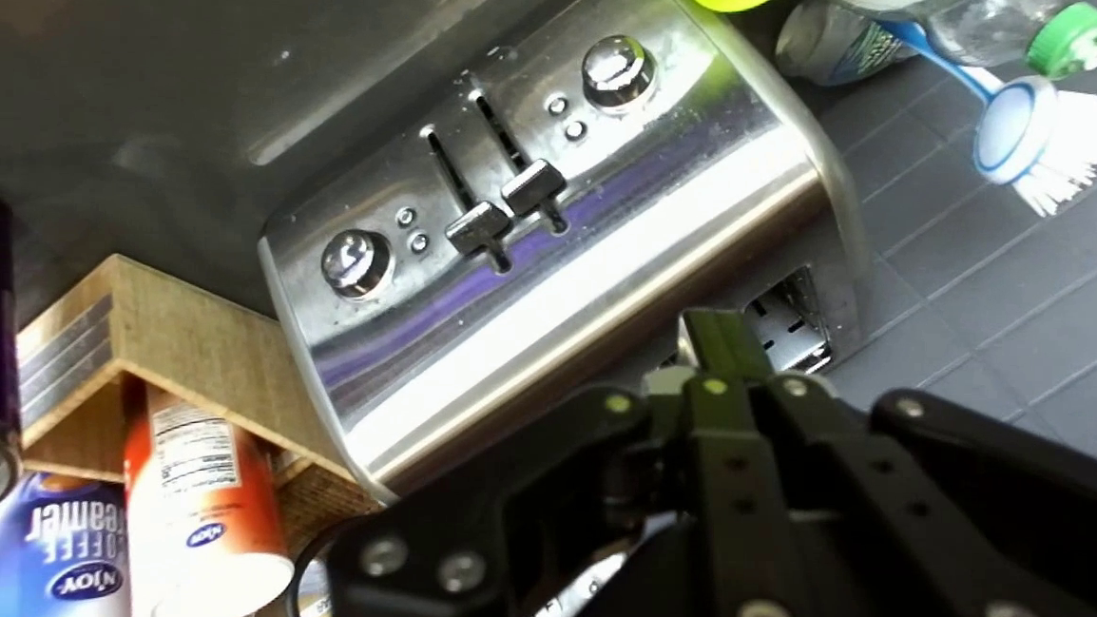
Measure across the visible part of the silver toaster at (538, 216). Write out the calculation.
True span ≈ 28.5 cm
Opposite edges: (290, 341), (791, 91)
Apparent span = sqrt((791 - 290)^2 + (341 - 91)^2) = 560 px
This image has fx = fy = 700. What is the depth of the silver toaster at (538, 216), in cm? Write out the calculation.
Depth = focal length * true span / apparent span = 700 * 28.5 / 560 = 35.6 cm
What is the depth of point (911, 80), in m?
0.596
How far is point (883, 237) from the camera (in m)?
0.549
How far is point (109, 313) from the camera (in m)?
0.383
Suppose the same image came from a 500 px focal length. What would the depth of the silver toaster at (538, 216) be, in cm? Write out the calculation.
Depth = focal length * true span / apparent span = 500 * 28.5 / 560 = 25.4 cm
